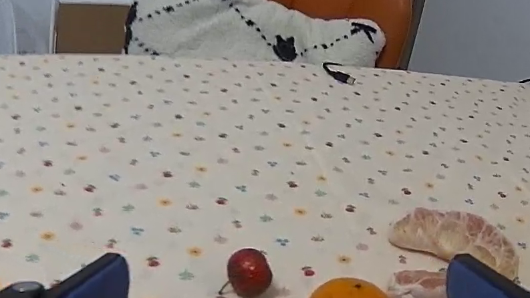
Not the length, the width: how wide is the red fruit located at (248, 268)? 0.023 m
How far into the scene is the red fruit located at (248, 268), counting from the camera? 0.254 m
